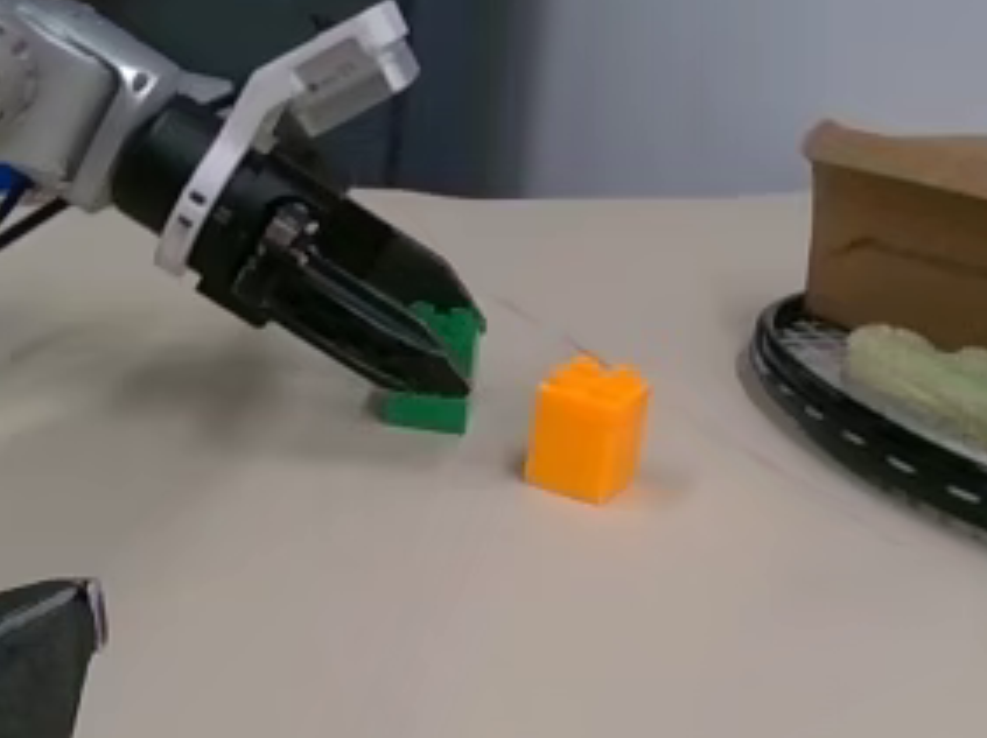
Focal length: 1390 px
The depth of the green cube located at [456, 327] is 51 cm.
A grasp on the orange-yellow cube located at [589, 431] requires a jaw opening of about 4 cm.
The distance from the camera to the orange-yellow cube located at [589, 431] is 47 cm.
